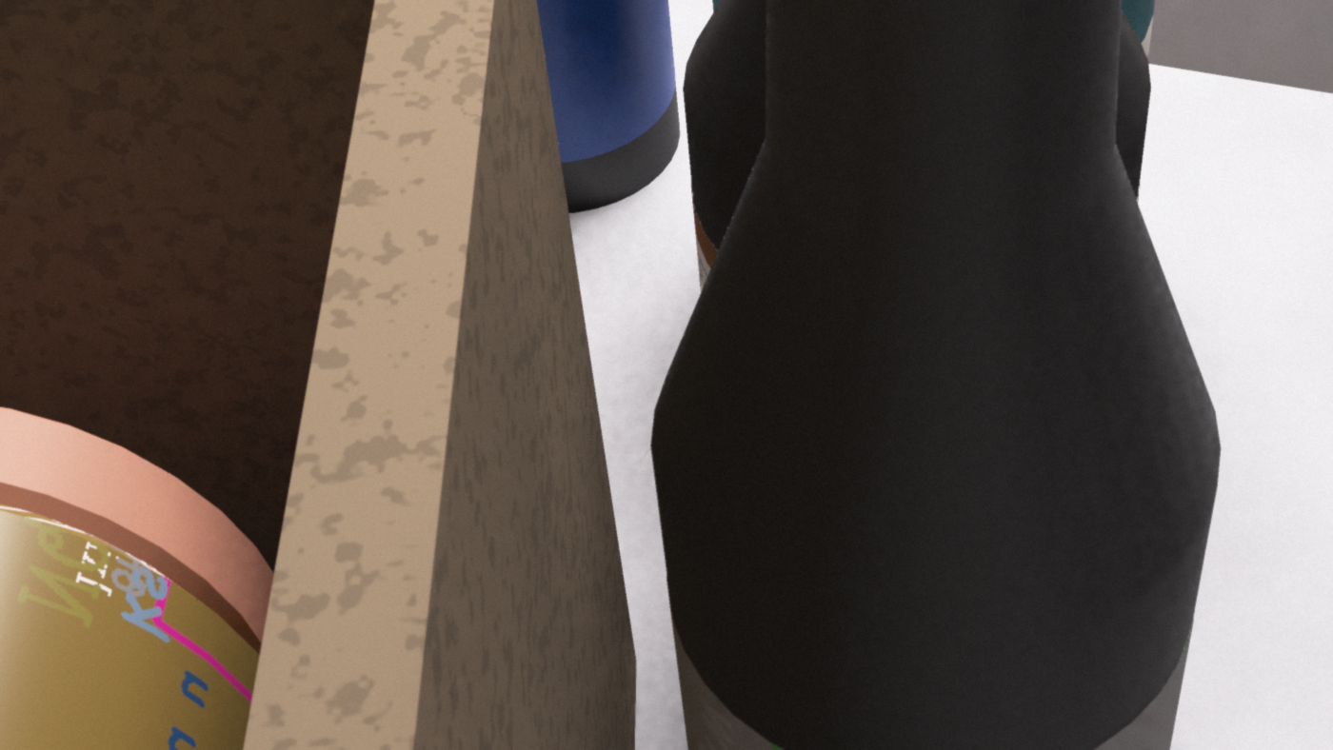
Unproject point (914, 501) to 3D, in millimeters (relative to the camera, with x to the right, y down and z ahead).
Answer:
(23, 12, 187)

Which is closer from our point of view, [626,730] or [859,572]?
[859,572]

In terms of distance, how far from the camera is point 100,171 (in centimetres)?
26.5

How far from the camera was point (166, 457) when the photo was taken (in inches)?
12.04

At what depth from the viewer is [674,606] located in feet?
0.738

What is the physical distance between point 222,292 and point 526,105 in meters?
0.061

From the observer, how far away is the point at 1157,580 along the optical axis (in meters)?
0.199

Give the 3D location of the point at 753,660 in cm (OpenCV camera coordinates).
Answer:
(0.9, 2.9, 20.8)

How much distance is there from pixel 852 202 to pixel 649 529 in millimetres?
218

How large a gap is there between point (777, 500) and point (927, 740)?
0.032 meters

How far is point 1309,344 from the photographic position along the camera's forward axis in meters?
0.407

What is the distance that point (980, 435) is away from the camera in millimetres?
184

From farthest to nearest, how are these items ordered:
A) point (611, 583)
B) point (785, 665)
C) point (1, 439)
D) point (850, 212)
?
point (611, 583) > point (1, 439) > point (785, 665) > point (850, 212)

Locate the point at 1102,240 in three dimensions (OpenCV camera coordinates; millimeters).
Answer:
(39, -12, 182)

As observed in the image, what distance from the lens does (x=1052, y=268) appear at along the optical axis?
178 mm

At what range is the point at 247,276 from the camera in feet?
0.913

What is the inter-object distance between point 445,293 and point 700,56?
3.98 inches

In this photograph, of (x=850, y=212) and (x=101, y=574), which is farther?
(x=101, y=574)

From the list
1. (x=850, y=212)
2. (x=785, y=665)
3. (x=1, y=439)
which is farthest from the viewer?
(x=1, y=439)

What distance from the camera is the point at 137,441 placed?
11.94 inches

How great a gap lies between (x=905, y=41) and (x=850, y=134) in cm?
1.2

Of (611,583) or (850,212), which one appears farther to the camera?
(611,583)

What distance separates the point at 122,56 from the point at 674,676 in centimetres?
16.2
